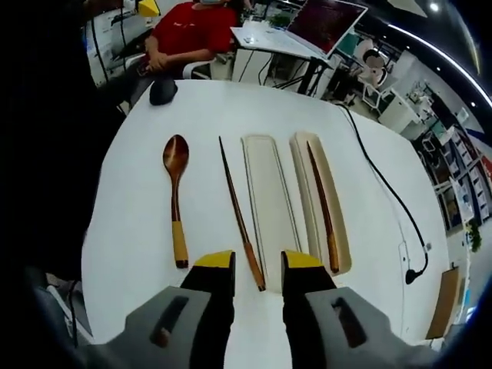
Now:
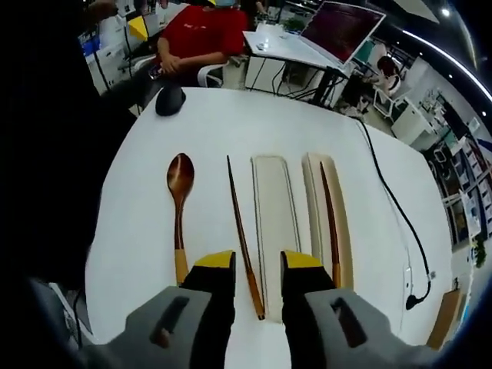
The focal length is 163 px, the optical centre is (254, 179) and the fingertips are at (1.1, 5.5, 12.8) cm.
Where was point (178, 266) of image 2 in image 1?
[176, 239]
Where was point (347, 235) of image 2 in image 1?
[339, 210]
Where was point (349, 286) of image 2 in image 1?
[347, 263]
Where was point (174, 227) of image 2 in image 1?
[171, 202]
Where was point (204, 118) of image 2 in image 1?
[196, 106]
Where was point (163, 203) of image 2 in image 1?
[159, 185]
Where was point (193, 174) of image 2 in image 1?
[188, 153]
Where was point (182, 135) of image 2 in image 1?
[175, 122]
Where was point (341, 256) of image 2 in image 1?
[335, 230]
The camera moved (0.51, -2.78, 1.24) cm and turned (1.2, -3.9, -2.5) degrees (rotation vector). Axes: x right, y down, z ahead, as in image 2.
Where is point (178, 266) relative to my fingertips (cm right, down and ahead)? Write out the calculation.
In image 1: (176, 239)
Lens distortion: too large to triangulate
Depth by eye ≈ 15.1 cm
Right of the camera ≈ -8.6 cm
Down from the camera ≈ 9.9 cm
Offset = (right, down, depth) - fingertips = (-8.6, 9.9, 15.1) - (1.1, 5.5, 12.8) = (-9.7, 4.4, 2.3) cm
Between the fingers? no
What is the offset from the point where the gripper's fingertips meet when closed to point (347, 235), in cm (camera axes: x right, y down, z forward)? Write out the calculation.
In image 1: (339, 210)
Lens distortion: too large to triangulate
Depth by eye ≈ 19.0 cm
Right of the camera ≈ 12.9 cm
Down from the camera ≈ 7.8 cm
Offset = (right, down, depth) - fingertips = (12.9, 7.8, 19.0) - (1.1, 5.5, 12.8) = (11.8, 2.3, 6.2) cm
Between the fingers? no
